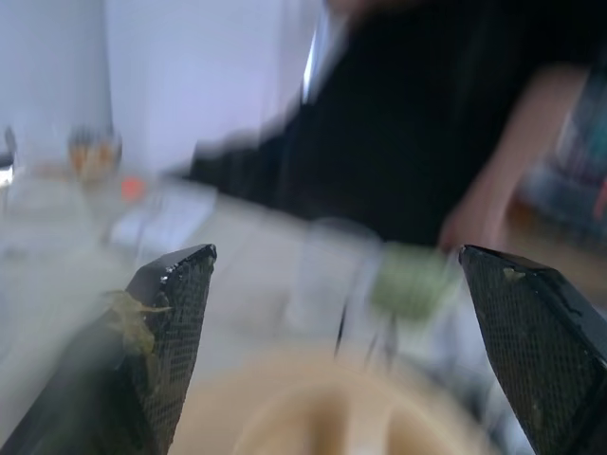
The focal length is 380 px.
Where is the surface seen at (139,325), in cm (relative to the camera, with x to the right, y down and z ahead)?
(-2.6, 1.6, 5.9)

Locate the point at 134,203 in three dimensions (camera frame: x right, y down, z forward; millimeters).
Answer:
(-249, -37, 551)

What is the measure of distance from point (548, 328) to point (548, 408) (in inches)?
0.56

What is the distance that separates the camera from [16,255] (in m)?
0.423

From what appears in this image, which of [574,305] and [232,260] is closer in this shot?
[574,305]

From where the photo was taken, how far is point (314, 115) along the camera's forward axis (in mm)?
779

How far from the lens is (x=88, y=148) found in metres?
0.613

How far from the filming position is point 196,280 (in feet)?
0.286

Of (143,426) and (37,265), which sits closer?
(143,426)

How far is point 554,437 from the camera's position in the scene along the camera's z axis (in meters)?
0.064

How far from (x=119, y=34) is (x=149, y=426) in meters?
1.077

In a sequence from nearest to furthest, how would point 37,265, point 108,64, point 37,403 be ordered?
point 37,403 < point 37,265 < point 108,64

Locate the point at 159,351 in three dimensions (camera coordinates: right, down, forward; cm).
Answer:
(-2.4, 2.1, 6.2)

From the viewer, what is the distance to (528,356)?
0.071 metres

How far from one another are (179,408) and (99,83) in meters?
1.036

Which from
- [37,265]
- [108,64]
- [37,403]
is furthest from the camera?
[108,64]

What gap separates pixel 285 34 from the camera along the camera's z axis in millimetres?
925

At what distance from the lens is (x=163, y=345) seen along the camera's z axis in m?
0.064

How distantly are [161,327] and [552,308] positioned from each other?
2.70 inches

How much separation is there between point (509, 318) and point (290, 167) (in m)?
0.765

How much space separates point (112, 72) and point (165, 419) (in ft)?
3.507

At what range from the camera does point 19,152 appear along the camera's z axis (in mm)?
420
